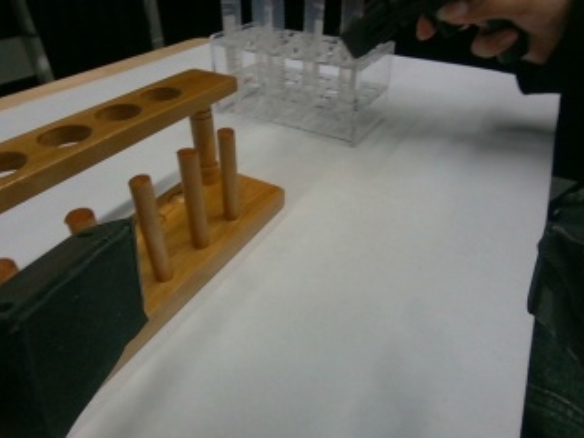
What margin of depth does the point at [30, 70] have over the point at [194, 291]?

about 1.396 m

the depth at the point at [20, 230]?

about 0.256 m

Distance from the point at [194, 291] to the point at [30, 70]?

about 1.837 m

distance from camera to the point at [272, 407]?

about 0.166 m

Taking 3 m as the threshold, is the point at [148, 19] beyond it from the camera? Reply YES or NO.

NO

Checking: how far is the point at [418, 407] from my camera right now?

about 0.165 m

